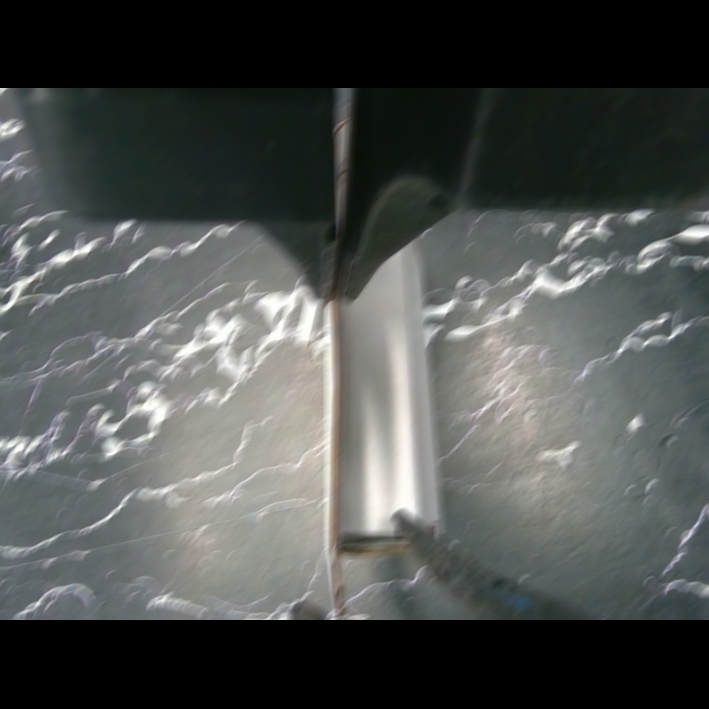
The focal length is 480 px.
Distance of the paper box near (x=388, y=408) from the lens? 15 centimetres.
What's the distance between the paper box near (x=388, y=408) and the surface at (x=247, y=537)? 11 centimetres.
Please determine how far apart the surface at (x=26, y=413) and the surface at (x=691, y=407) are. 33 centimetres.
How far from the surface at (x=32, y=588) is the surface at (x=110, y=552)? 4 centimetres.
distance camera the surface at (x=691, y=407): 22 centimetres.
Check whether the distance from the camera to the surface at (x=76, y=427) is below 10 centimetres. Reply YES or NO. NO.
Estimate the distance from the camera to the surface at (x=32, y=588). 22 centimetres.
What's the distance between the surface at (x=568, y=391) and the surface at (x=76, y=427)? 25 centimetres.
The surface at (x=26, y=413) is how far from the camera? 25 centimetres.
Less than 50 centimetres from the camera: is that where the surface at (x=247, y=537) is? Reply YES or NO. YES.
